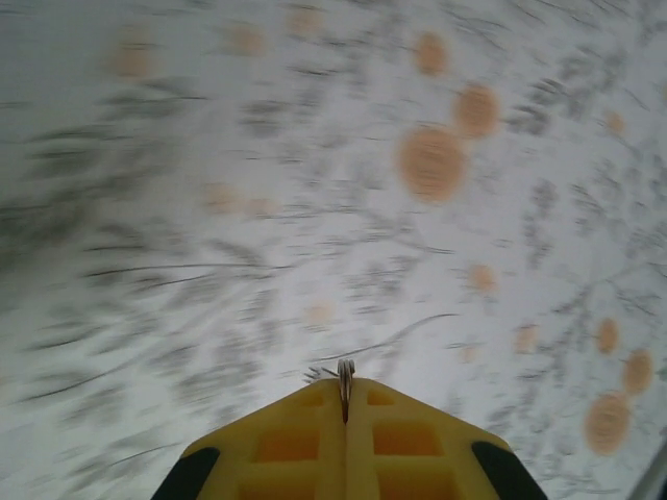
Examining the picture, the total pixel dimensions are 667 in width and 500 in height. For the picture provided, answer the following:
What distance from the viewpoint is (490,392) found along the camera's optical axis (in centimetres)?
22.2

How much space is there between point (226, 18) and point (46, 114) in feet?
0.265

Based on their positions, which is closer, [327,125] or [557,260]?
[327,125]

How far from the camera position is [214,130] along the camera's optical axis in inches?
6.70

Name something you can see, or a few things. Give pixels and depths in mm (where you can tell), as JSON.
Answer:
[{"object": "blurred floral table", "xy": [314, 156], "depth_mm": 185}, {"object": "key", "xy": [344, 373]}]

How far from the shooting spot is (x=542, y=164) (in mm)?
232

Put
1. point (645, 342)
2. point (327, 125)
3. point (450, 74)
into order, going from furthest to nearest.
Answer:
point (645, 342) > point (450, 74) > point (327, 125)

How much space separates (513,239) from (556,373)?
8.6cm

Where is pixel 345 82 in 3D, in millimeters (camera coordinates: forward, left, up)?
(190, -4, 79)

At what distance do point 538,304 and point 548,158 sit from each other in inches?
3.33

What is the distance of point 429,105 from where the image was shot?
20.6 cm

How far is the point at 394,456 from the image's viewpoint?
6.1cm

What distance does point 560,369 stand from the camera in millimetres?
240

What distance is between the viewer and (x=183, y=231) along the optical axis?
0.548 ft

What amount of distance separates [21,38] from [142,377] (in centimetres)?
13.5

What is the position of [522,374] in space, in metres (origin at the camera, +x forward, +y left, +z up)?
(0.230, -0.106, -0.071)

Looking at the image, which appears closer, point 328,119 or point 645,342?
point 328,119

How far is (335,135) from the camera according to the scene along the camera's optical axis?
7.43 inches
